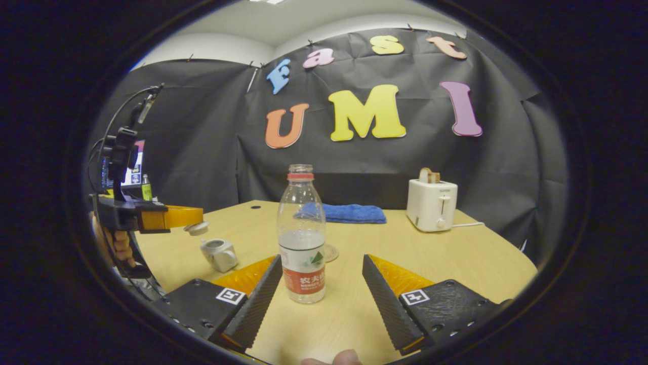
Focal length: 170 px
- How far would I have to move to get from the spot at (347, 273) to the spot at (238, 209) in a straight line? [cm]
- 69.2 cm
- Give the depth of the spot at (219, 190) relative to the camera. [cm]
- 108.0 cm
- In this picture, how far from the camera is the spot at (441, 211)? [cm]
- 38.3 cm
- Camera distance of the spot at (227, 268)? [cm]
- 24.6 cm
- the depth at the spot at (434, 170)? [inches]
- 22.4 in
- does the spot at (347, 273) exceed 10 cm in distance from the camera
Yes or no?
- yes
